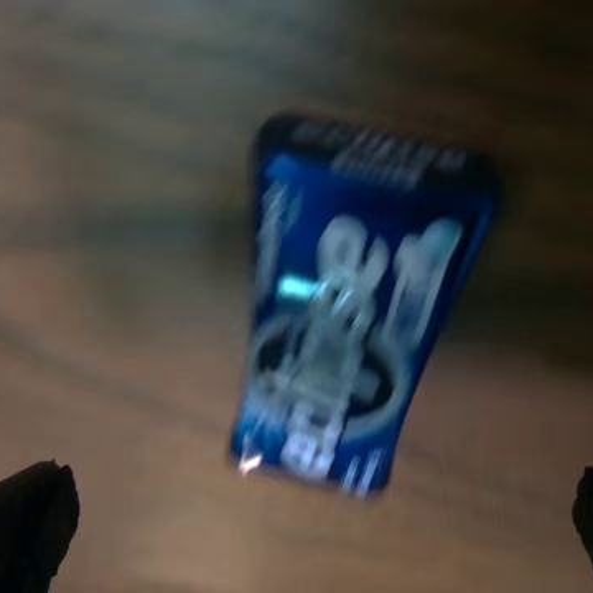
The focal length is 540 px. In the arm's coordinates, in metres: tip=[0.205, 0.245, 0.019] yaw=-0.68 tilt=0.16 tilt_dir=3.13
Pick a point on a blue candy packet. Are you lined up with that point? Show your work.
Blue candy packet: at (359, 305)
Going straight down, the gripper lands at: (339, 431)
Error right in the image ≈ 0.003 m
Error up in the image ≈ 0.030 m
Image right, in the arm's axes = (cos(yaw), sin(yaw)) = (cos(-0.68), sin(-0.68)) = (0.778, -0.629)
Image up, in the arm's axes = (-sin(yaw), cos(yaw)) = (0.629, 0.778)
Move = error right × image right + error up × image up = 0.003 × (0.778, -0.629) + 0.030 × (0.629, 0.778) = (0.021, 0.021) m
Target = tip + move = (0.205, 0.245) + (0.021, 0.021) = (0.226, 0.266) m
Distance to move = √(0.021² + 0.021²) = 0.030 m
Lined up (within 0.02 m)? 0.030 ≥ 0.02, so no
